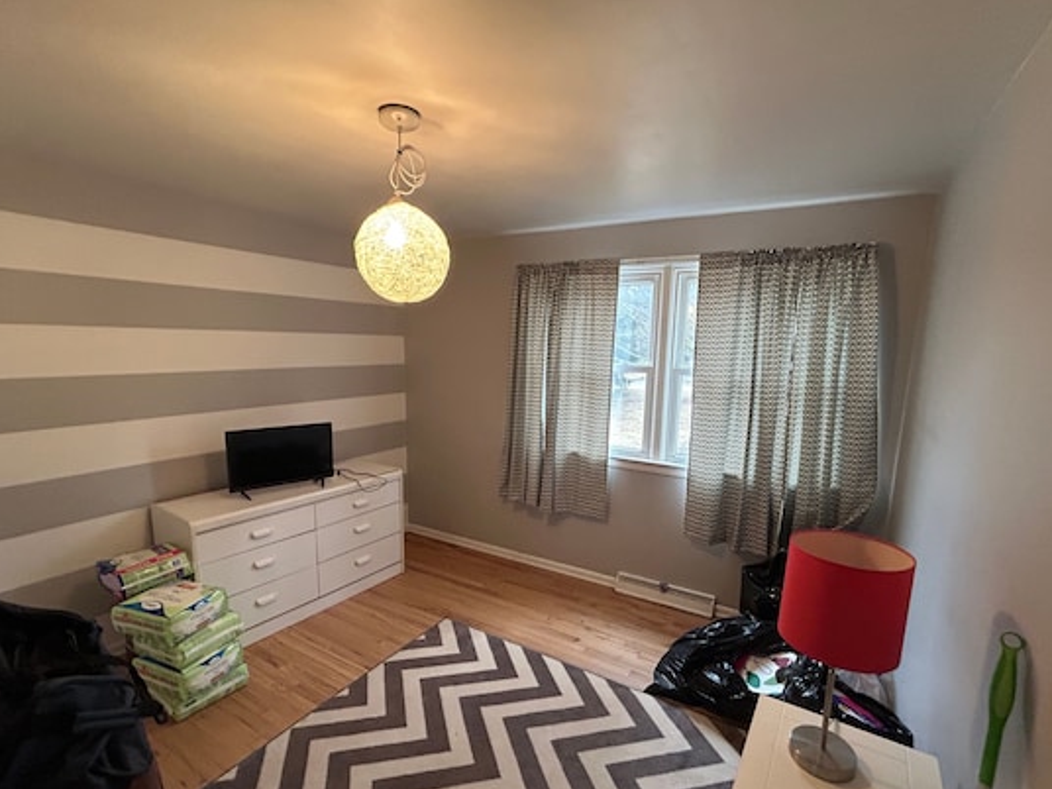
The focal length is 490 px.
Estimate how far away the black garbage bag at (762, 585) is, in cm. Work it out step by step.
Edge pixels: (781, 549), (771, 620)
True size ≈ 36.9 cm
Size in the image = √((781 - 771)² + (620 - 549)²) = 72 px
Distance from the camera = focal length × true size / size in the image = 490 × 36.9 / 72 = 251.1 cm
